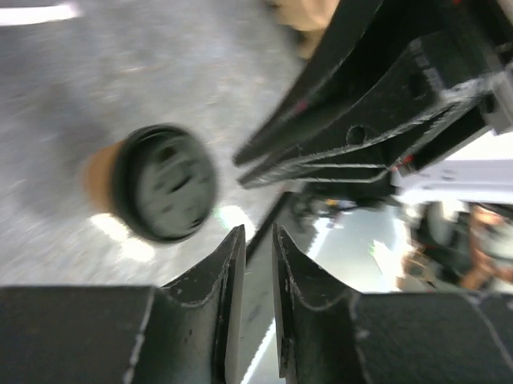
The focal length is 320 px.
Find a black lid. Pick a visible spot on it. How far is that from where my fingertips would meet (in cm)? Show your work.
Where the fingertips would meet: at (257, 232), depth ~ 14.9 cm
Black lid: at (164, 183), depth ~ 21.4 cm
Ahead = object depth - fingertip depth = 21.4 - 14.9 = 6.5 cm
Right of the fingertips ~ -6.4 cm
Down from the fingertips ~ -2.5 cm
Straight-line distance = sqrt(ahead**2 + right**2 + down**2) = sqrt(6.5**2 + (-6.4)**2 + (-2.5)**2) = 9.5 cm
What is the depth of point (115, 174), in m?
0.19
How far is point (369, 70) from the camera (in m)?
0.13
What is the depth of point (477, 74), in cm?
9.0
